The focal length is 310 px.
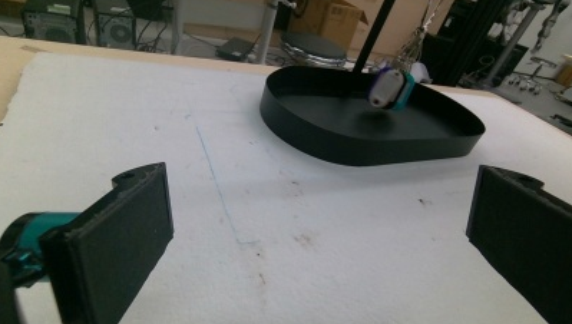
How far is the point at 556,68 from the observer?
10.377 feet

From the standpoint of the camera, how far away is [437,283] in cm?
20.3

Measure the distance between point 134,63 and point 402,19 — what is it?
2826mm

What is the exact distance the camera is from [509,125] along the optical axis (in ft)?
1.741

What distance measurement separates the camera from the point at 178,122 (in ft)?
0.899

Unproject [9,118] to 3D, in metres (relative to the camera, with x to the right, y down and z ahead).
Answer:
(-0.200, -0.032, 0.224)

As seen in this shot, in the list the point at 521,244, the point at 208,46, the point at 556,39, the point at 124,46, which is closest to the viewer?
the point at 521,244

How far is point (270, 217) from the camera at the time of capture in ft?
0.696

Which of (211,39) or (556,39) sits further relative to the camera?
(556,39)

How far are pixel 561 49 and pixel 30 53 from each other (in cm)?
427.0

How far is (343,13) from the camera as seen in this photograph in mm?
2245

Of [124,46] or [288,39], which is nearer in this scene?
[288,39]

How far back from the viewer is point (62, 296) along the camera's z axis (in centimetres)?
5.4

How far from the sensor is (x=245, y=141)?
0.278 m

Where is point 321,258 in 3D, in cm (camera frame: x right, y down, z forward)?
(2.2, 6.1, 19.5)

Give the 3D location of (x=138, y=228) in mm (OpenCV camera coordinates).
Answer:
(-35, 16, 73)

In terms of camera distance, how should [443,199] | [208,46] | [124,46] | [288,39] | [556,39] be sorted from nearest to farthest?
1. [443,199]
2. [288,39]
3. [124,46]
4. [208,46]
5. [556,39]

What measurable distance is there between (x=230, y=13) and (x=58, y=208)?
1898 millimetres

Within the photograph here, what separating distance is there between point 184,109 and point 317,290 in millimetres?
204

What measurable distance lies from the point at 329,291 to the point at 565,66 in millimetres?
4222

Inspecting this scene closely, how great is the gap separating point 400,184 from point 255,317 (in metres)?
0.189

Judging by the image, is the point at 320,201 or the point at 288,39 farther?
the point at 288,39

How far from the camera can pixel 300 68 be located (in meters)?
0.374
